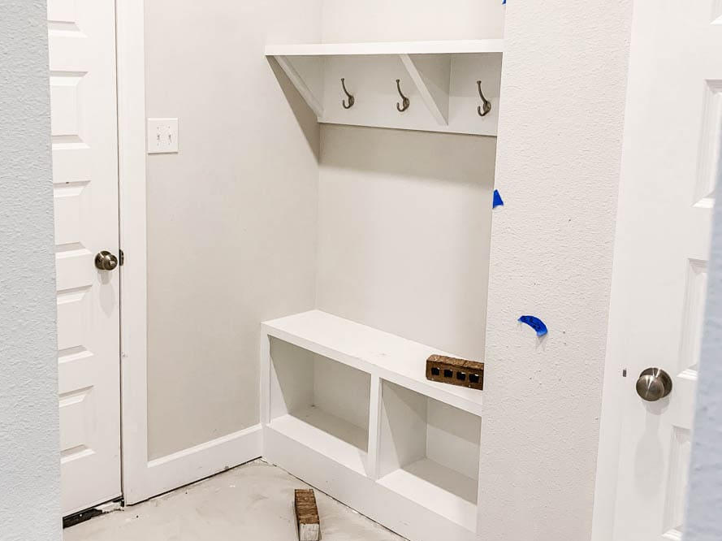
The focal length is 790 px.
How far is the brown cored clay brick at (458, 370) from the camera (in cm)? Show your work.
Endpoints: (425, 366), (483, 377)
Real size ~ 18.1 cm
Size in the image = sqrt((483 - 425)**2 + (377 - 366)**2) = 59 px
Distance from the camera = focal length * real size / size in the image = 790 * 18.1 / 59 = 242.4 cm
